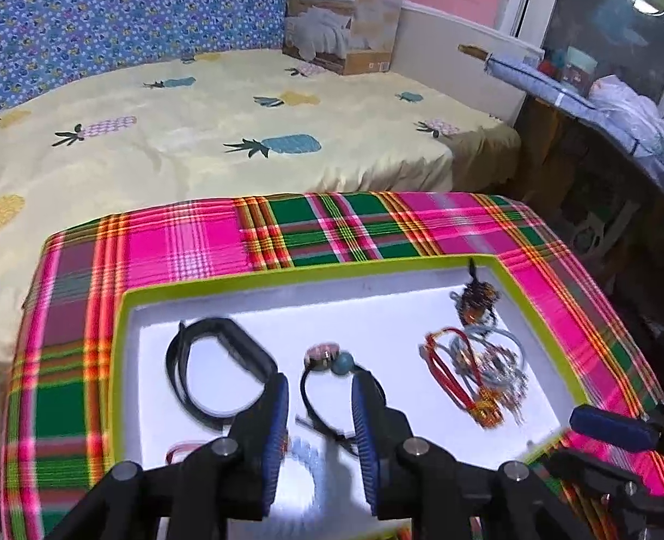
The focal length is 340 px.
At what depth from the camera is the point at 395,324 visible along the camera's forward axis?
228 mm

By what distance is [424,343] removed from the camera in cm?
22.0

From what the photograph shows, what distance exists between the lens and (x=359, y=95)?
0.94m

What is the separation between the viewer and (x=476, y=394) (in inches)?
7.66

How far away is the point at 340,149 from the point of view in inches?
23.27

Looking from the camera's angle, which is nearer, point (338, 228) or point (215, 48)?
point (338, 228)

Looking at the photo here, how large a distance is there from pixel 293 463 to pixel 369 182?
477mm

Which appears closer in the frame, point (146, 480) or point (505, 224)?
point (146, 480)

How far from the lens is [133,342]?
0.17 metres

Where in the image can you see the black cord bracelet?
(342, 390)

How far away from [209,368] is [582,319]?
13.85 inches

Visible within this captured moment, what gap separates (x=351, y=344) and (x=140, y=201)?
346 mm

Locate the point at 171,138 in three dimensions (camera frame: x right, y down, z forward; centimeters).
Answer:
(-29.2, -25.0, 53.7)

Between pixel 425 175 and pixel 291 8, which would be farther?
pixel 291 8

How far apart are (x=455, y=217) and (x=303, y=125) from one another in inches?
17.44

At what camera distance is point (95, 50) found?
72.6cm

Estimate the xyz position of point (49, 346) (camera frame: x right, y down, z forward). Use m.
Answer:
(-0.183, 0.046, 0.156)

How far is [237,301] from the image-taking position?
0.20 m
